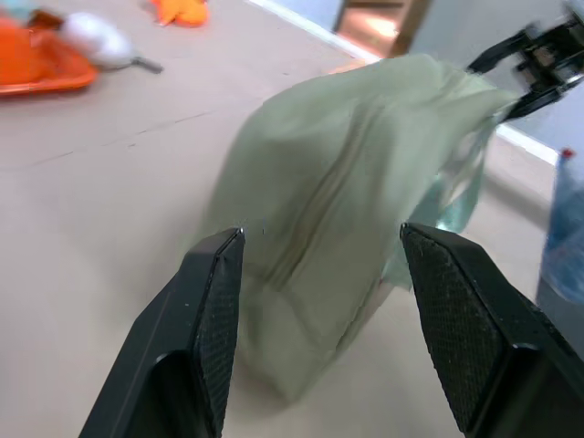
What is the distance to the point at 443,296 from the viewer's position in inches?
3.02

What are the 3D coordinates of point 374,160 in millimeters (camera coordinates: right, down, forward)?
(28, -21, 127)

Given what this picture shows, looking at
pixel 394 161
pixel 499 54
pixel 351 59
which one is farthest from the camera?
pixel 351 59

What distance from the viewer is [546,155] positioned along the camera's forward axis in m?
0.64

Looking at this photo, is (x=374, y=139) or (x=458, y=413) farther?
(x=374, y=139)

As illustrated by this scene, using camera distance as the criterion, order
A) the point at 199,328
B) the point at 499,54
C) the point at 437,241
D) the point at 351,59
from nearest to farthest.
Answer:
1. the point at 199,328
2. the point at 437,241
3. the point at 499,54
4. the point at 351,59

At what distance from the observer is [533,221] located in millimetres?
440

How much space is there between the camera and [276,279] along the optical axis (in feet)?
0.48

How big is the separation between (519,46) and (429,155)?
0.924ft

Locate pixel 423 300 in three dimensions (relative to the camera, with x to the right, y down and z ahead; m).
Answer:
(0.032, 0.021, 0.089)

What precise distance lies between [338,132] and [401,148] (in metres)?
0.02

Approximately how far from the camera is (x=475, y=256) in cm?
7.4

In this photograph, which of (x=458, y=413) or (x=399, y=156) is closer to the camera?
(x=458, y=413)

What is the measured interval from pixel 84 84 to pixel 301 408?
35.8 centimetres

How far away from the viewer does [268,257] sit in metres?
0.15

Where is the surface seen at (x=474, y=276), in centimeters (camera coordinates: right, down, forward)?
(3.5, 1.1, 6.9)

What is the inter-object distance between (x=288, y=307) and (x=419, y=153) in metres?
0.08

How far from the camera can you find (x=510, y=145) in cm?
62.0

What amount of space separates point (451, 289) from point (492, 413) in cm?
2.3

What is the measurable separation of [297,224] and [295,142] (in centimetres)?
3.1

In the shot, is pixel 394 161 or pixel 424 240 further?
pixel 394 161

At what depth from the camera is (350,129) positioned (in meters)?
0.13

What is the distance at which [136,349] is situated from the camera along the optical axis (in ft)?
0.20
